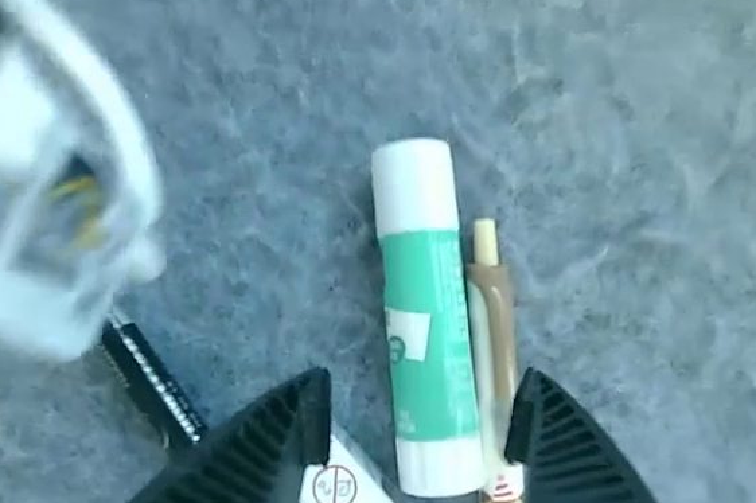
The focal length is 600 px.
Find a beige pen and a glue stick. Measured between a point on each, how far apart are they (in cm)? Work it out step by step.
Beige pen: pixel (490, 291), depth: about 15.5 cm
Glue stick: pixel (436, 421), depth: about 14.0 cm
Gap in the image plane: about 3.3 cm
Depth gap = 15.5 - 14.0 = 1.5 cm
Total distance = sqrt(gap in the image plane^2 + depth gap^2) = sqrt(3.3^2 + 1.5^2) = 3.6 cm
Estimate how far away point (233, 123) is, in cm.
16.4
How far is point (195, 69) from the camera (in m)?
0.17
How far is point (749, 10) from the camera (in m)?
0.17
